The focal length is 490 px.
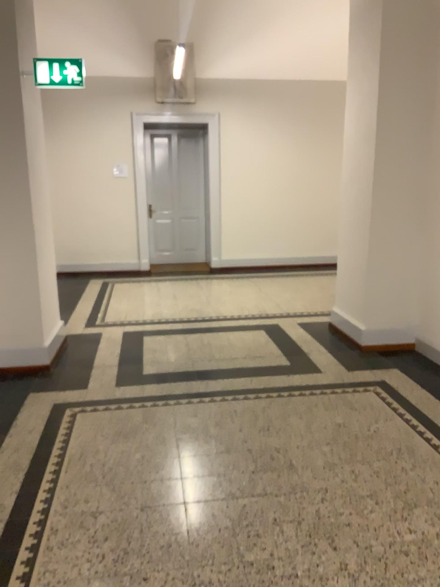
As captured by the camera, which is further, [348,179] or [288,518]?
[348,179]

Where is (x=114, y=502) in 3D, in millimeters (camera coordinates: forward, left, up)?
(2322, 492, -1013)

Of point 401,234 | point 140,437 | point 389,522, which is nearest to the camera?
point 389,522

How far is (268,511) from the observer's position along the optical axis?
2.25 metres

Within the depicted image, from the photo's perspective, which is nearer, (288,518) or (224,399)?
(288,518)

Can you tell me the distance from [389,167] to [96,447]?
3.08 metres

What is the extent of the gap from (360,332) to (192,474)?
2341mm

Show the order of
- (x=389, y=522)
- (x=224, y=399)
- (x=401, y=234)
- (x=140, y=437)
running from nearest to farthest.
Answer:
1. (x=389, y=522)
2. (x=140, y=437)
3. (x=224, y=399)
4. (x=401, y=234)

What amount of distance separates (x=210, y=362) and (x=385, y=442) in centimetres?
163

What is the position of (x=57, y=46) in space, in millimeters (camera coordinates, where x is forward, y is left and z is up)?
(4398, 1444, 2151)

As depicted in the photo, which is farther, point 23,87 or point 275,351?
point 275,351

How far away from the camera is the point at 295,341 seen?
4.55 metres

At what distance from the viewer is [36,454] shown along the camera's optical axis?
2723 millimetres

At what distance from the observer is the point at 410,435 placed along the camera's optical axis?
114 inches

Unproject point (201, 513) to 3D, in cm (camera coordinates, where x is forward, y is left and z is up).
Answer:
(224, 8, -103)

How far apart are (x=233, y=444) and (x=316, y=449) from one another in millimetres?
464

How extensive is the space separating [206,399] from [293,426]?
0.68m

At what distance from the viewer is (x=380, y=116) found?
392 centimetres

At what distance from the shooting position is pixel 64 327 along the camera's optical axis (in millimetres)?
4582

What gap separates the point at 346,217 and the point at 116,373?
2.43 m

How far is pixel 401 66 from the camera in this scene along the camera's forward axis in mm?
3889

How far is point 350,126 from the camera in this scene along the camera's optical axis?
4359 mm

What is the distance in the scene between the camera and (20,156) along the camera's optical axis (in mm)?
3631
